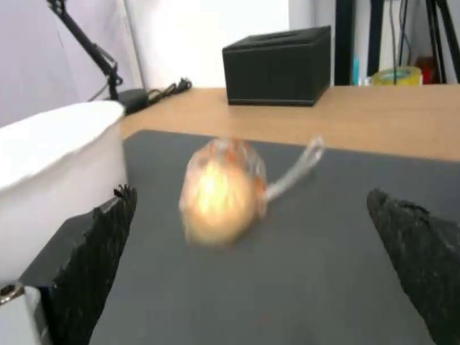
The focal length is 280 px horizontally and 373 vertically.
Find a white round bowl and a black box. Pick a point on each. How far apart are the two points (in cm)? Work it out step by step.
White round bowl: pixel (38, 188), depth ≈ 24.7 cm
Black box: pixel (278, 68), depth ≈ 53.9 cm
Offset across the image ≈ 32.8 cm
Depth offset = 53.9 - 24.7 = 29.2 cm
Total distance = √(offset across the image² + depth offset²) = √(32.8² + 29.2²) = 43.9 cm
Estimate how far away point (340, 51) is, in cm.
70.5
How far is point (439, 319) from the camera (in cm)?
8.2
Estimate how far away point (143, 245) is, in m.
0.31
